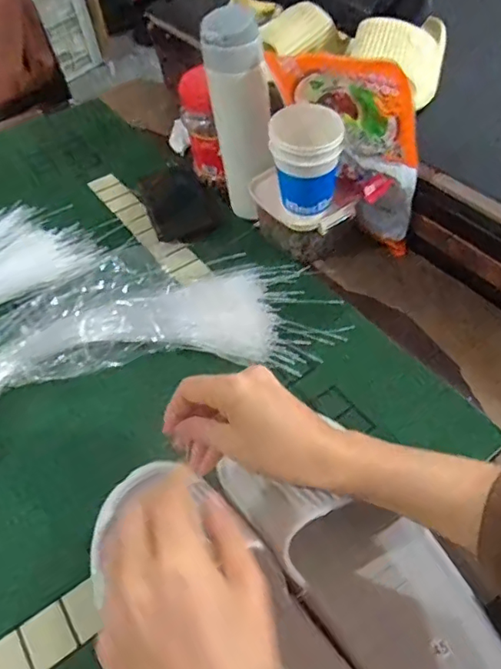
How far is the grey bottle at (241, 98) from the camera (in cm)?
60.1
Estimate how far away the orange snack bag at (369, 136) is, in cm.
57.8
